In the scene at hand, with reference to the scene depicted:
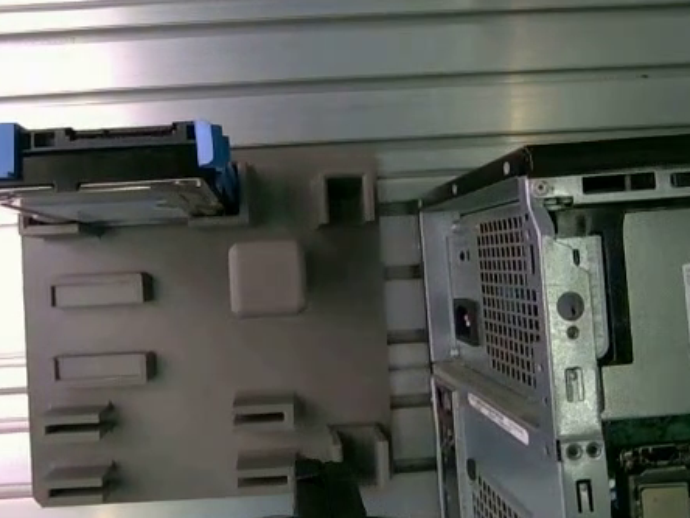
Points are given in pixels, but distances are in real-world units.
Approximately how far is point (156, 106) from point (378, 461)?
24.7 cm

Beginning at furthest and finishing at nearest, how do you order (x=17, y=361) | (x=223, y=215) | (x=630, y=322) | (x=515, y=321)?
(x=17, y=361), (x=223, y=215), (x=515, y=321), (x=630, y=322)

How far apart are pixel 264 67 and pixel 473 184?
17.0 centimetres

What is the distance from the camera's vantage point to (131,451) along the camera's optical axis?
359 millimetres

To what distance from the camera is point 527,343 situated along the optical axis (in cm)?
27.0

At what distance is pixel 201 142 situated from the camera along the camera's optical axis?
0.699 feet

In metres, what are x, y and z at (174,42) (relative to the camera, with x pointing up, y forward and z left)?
(0.135, 0.371, 0.106)

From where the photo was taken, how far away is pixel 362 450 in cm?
36.0

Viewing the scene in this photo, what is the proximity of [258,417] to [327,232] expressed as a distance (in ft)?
0.382

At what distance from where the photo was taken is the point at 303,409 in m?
0.371

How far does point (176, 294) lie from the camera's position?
1.186ft

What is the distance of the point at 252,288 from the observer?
0.762 ft

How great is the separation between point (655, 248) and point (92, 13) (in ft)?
1.099

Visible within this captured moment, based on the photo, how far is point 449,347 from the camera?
37.2cm

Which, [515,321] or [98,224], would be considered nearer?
[515,321]

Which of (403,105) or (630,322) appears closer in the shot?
(630,322)

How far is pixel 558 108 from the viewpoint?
0.399 meters

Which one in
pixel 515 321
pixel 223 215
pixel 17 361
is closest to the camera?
pixel 515 321

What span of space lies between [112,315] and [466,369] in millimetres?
207

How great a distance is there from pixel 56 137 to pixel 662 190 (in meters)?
0.220

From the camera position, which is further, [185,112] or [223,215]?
[185,112]

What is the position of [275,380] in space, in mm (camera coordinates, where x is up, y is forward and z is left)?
(-73, 369, 42)

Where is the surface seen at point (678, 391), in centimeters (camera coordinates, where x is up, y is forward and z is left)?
(-4.8, 23.7, -12.2)
